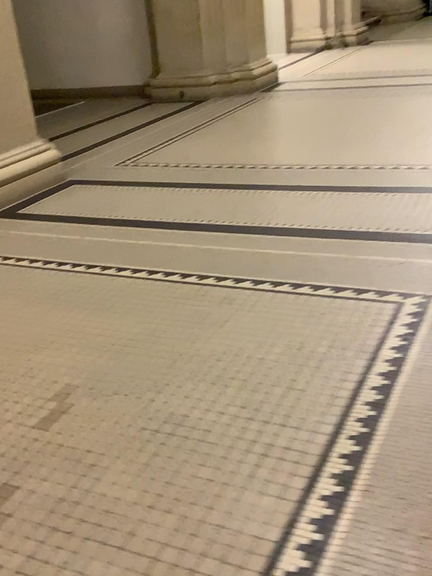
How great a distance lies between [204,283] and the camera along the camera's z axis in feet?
9.10

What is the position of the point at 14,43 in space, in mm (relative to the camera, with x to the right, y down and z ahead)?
(-1226, -1487, 4214)

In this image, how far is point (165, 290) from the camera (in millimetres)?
2753

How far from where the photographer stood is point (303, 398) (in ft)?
6.38

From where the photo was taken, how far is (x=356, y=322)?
233cm

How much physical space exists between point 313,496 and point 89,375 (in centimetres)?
88

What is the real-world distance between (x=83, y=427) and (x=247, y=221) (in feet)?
5.83

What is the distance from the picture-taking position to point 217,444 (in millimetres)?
1786

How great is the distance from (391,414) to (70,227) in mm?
2254

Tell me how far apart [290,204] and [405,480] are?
222 cm

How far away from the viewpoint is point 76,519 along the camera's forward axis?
5.16 ft

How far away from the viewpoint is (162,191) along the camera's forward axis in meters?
4.11

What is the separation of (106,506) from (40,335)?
39.2 inches

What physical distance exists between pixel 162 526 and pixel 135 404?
513mm

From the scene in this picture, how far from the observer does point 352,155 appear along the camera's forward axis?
4.36 meters

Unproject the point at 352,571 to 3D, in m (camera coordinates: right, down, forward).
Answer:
(0.27, 0.55, 1.37)

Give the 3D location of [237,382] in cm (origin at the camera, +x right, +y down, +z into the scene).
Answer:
(6, 28, 206)

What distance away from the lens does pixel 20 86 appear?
4.33 meters
